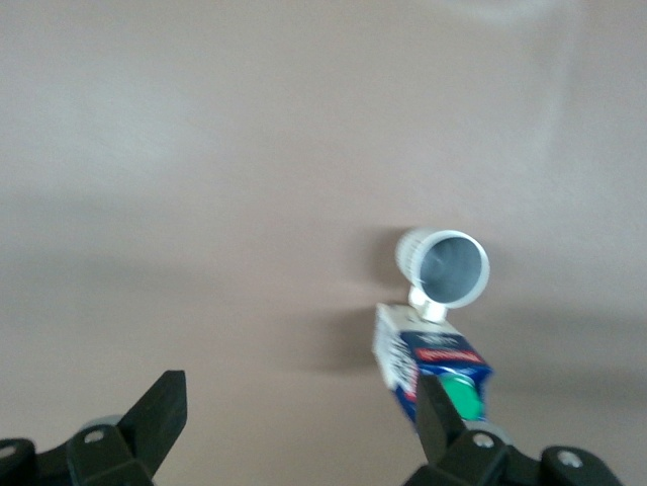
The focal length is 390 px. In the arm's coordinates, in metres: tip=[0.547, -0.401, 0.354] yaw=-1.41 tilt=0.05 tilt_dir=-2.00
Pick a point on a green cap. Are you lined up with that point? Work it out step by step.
Green cap: at (459, 387)
Going straight down, the gripper lands at: (307, 263)
Error right in the image ≈ 0.130 m
Error up in the image ≈ -0.081 m
Image right, in the arm's axes = (cos(yaw), sin(yaw)) = (cos(-1.41), sin(-1.41)) = (0.160, -0.987)
Image up, in the arm's axes = (-sin(yaw), cos(yaw)) = (0.987, 0.160)
Move = error right × image right + error up × image up = 0.130 × (0.160, -0.987) + (-0.081) × (0.987, 0.160) = (-0.059, -0.141) m
New position = tip + move = (0.547, -0.401) + (-0.059, -0.141) = (0.488, -0.542) m
Distance to move = √((-0.059)² + (-0.141)²) = 0.153 m
Lined up (within 0.02 m)? 0.153 ≥ 0.02, so no
